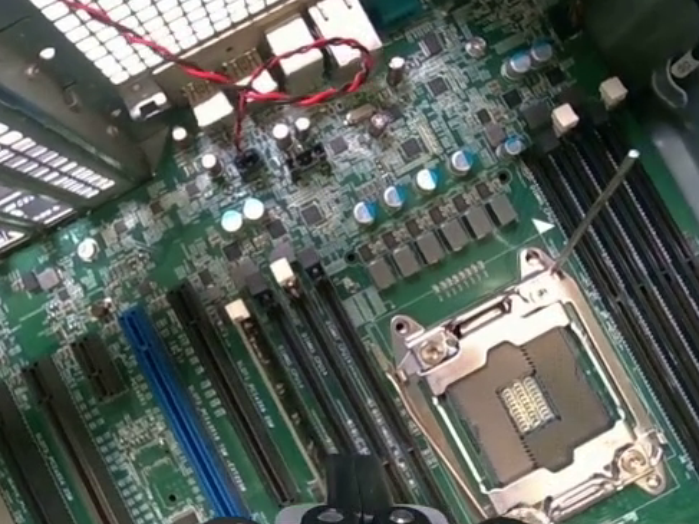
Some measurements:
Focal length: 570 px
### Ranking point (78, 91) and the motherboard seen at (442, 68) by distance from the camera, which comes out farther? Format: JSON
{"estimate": "motherboard seen at (442, 68)"}

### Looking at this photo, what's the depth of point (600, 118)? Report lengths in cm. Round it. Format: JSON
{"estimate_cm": 21}

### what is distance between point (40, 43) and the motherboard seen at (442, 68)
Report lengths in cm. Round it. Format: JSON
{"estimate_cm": 14}

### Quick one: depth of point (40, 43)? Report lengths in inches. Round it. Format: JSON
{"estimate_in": 6}

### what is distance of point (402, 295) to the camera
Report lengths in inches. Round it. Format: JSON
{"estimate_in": 9}

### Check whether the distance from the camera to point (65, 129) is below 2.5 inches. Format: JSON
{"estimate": false}

